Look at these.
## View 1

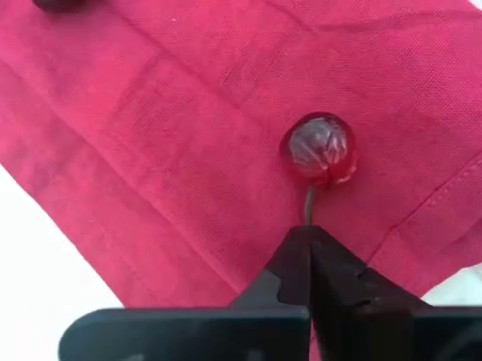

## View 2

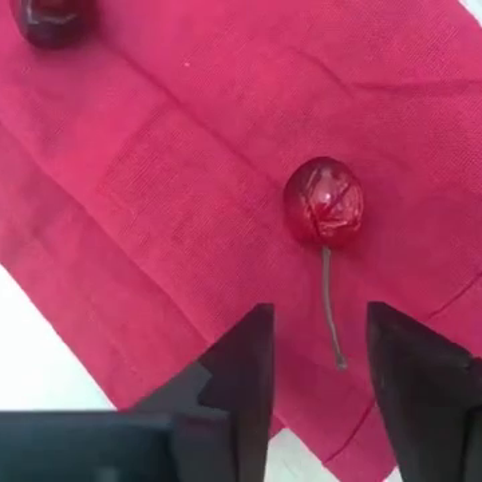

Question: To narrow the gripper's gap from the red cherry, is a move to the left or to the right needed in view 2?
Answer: Left

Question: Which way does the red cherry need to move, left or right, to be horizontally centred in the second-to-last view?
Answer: Left

